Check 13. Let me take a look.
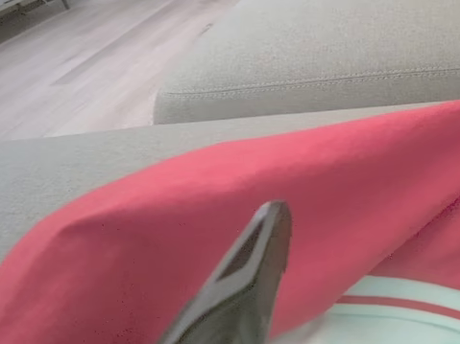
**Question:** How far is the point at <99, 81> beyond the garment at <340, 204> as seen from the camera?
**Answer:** About 171 cm further away.

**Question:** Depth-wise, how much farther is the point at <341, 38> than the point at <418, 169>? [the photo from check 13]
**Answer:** Roughly 44 cm farther from the camera.

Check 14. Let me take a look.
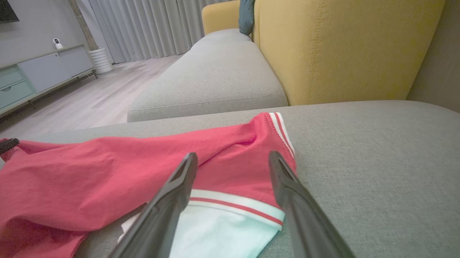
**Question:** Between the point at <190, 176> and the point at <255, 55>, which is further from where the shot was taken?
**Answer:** That's the point at <255, 55>.

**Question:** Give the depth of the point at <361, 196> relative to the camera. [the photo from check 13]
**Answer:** The camera is 18 cm from the point at <361, 196>.

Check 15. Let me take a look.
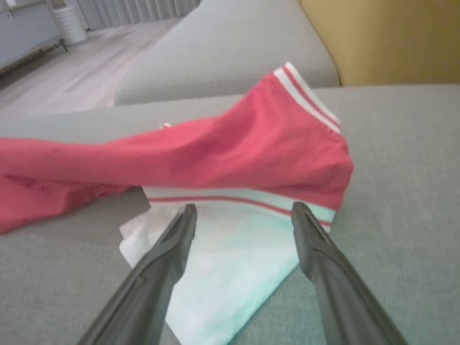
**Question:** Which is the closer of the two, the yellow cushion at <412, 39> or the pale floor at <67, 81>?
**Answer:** That's the yellow cushion.

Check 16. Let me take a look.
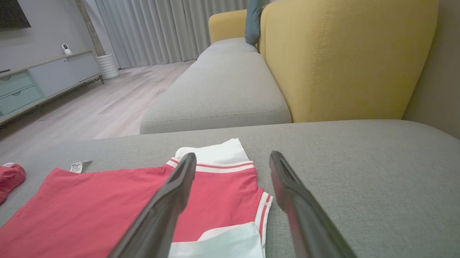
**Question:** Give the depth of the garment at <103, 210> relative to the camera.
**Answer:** The camera is 27 cm from the garment at <103, 210>.

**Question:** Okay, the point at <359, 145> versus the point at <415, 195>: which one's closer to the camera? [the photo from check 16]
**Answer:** It's the point at <415, 195>.

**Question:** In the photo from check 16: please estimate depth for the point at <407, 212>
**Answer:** It's 21 cm away.

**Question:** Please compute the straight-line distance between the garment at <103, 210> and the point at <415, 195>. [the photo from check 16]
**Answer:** Around 45 cm.

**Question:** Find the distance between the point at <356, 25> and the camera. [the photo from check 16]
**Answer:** Maybe 42 cm.

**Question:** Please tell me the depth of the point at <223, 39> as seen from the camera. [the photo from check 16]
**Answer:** Its depth is about 267 cm.

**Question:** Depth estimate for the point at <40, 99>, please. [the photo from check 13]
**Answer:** I'd estimate 188 cm.

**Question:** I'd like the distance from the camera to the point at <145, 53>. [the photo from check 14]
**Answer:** Maybe 346 cm.

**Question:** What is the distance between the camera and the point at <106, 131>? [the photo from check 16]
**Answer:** Somewhere near 139 cm.

